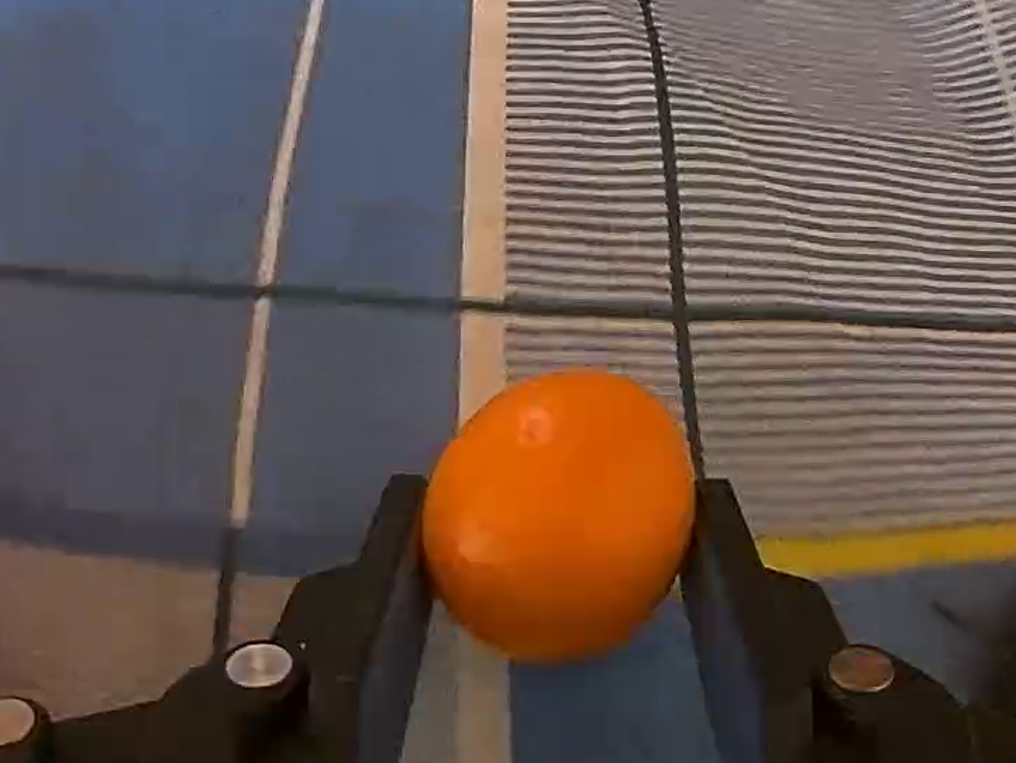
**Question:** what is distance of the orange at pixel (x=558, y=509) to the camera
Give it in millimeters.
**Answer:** 101

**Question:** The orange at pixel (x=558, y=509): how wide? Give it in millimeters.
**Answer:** 34

